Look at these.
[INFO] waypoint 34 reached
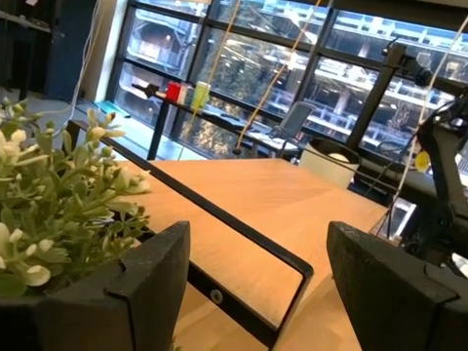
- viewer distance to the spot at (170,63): 3.96 m.
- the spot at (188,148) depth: 3.52 m.
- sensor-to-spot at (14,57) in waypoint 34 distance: 2.70 m.
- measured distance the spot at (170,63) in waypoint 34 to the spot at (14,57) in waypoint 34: 1.73 m.
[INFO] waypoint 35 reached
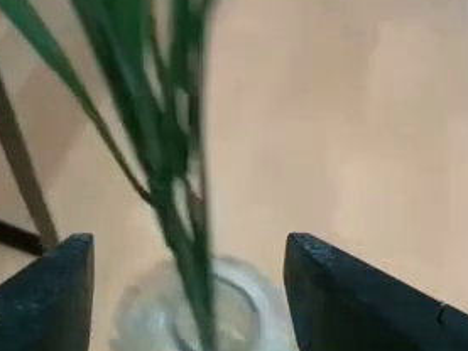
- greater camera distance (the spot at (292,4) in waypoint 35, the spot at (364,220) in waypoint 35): The spot at (292,4) in waypoint 35.
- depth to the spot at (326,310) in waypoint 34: 0.44 m.
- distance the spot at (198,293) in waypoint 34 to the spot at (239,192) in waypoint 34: 0.15 m.
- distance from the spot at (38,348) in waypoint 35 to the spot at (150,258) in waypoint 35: 0.18 m.
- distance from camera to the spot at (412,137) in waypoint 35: 0.31 m.
